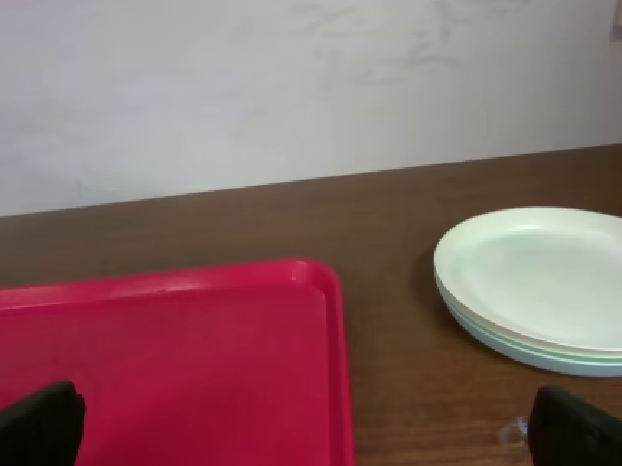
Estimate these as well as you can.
1. Which is farther out, the tray seen at (134, 381) or the wall seen at (277, 77)?
The wall
2. Which is farther out, the spot at pixel (458, 81) or the spot at pixel (46, 449)?
The spot at pixel (458, 81)
3. Which is farther out, the spot at pixel (205, 65) or the spot at pixel (308, 411)?
The spot at pixel (205, 65)
4. Which is farther out, the spot at pixel (55, 195) or the spot at pixel (455, 328)?
The spot at pixel (55, 195)
5. Estimate depth: the spot at pixel (202, 155).
24.2 inches
6. Please estimate how far the tray seen at (134, 381) lies from the wall seen at (277, 77).
15.2 inches
7. What's the length of the vector from the spot at pixel (202, 155) to the spot at pixel (55, 195)?
8.7 inches
8. How far apart, point to point, are the spot at pixel (205, 65) and the spot at pixel (46, 449)?
21.3 inches
